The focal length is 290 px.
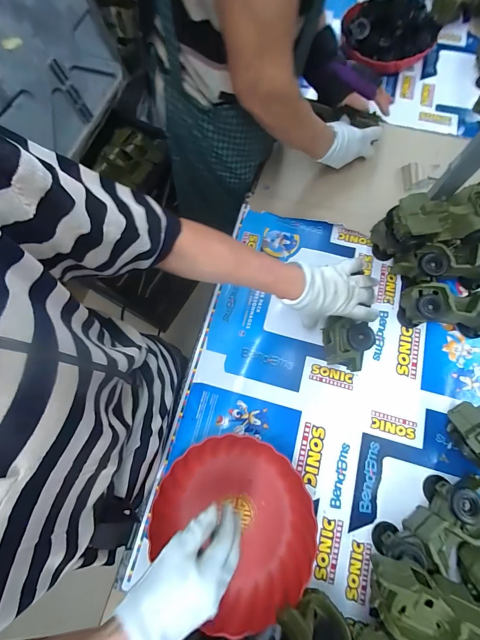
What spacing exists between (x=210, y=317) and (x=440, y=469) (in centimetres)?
47.6

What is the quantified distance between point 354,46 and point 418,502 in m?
0.987

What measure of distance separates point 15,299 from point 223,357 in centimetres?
40.3

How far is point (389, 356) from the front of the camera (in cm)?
54.9

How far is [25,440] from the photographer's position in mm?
180

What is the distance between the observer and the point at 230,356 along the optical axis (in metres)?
0.562

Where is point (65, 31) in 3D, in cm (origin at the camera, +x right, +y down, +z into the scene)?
(-36.3, -60.4, 57.8)

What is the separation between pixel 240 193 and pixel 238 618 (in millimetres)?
741

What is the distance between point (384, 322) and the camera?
1.849ft

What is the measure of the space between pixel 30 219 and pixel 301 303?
320mm

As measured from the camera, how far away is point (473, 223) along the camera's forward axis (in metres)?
0.463

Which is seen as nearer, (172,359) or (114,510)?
(114,510)

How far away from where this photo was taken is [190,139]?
544 mm

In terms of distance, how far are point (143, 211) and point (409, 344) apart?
514mm

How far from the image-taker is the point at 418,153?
2.156ft

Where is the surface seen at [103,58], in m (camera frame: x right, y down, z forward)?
(-0.324, -0.626, 0.662)

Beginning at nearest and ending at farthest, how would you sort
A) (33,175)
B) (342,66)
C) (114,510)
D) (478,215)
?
(33,175)
(114,510)
(478,215)
(342,66)

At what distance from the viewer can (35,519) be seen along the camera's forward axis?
8.39 inches

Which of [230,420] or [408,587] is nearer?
[408,587]

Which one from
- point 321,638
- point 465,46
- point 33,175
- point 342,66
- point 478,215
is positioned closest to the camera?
point 33,175

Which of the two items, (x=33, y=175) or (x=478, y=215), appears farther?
(x=478, y=215)

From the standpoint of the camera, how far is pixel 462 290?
0.573 m

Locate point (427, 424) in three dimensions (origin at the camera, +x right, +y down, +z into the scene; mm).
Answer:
(328, 178, 519)
